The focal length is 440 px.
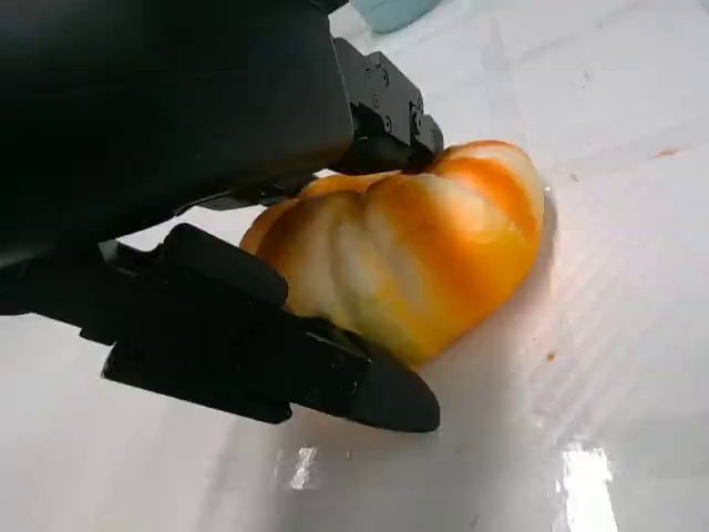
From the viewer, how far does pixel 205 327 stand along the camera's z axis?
85 mm

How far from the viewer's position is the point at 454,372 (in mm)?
125

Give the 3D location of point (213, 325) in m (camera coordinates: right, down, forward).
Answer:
(-0.029, 0.011, 0.085)

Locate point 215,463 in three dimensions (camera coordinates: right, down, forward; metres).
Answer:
(-0.051, 0.069, 0.152)

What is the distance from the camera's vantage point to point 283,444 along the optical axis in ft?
0.464

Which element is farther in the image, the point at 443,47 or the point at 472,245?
the point at 443,47

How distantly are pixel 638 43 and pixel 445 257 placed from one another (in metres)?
0.129

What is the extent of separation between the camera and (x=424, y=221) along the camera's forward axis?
0.395 ft

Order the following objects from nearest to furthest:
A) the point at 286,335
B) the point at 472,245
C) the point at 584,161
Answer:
the point at 286,335, the point at 472,245, the point at 584,161

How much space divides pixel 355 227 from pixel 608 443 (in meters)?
0.080

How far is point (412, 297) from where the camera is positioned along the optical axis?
0.393 ft

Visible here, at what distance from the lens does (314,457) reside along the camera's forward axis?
13.3cm

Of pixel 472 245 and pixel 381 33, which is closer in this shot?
pixel 472 245

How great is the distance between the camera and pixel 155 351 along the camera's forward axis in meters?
0.082

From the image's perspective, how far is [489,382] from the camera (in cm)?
11.7

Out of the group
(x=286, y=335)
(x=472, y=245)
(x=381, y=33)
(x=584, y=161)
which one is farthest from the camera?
(x=381, y=33)

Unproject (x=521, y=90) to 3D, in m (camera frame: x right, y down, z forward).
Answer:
(0.071, -0.078, 0.191)

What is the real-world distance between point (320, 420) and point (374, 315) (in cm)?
4.6

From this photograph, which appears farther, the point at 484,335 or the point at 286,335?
the point at 484,335

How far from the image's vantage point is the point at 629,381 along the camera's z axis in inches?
3.90

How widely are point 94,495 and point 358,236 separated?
16.0 centimetres

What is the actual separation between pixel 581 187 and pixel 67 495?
241 millimetres

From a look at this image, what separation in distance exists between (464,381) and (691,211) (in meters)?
0.076
